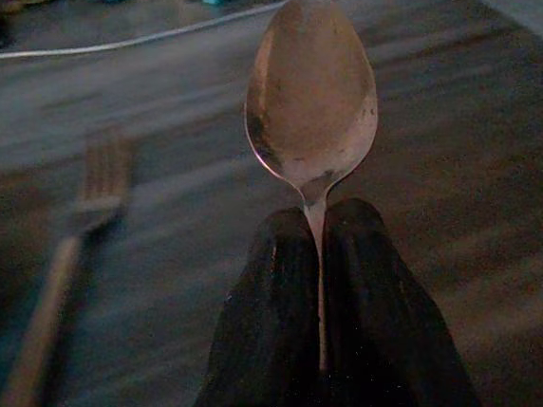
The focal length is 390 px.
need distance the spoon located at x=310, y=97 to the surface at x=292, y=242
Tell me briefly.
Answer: About 5.6 cm apart.
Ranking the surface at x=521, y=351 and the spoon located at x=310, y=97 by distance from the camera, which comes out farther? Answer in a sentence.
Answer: The spoon located at x=310, y=97, it's more distant.
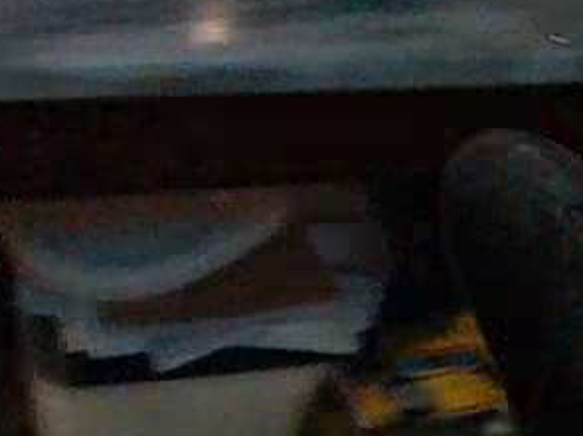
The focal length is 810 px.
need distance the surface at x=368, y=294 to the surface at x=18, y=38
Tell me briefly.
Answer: About 57.9 cm apart.
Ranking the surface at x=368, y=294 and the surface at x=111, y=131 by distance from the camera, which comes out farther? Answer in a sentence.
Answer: The surface at x=368, y=294, it's more distant.
